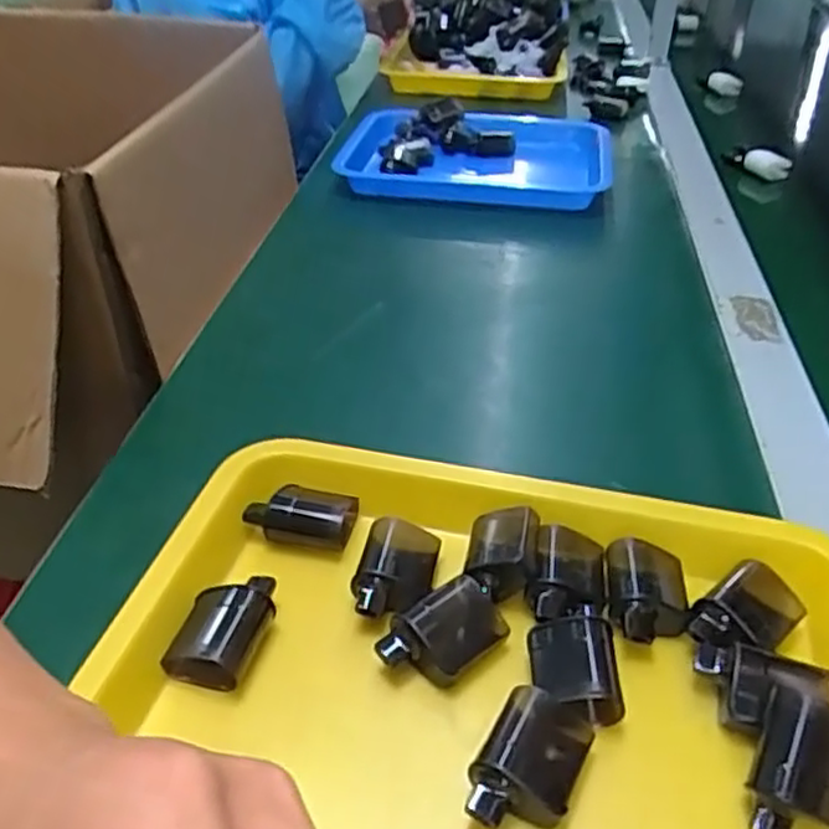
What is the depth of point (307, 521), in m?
0.420
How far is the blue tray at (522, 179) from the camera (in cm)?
87.9
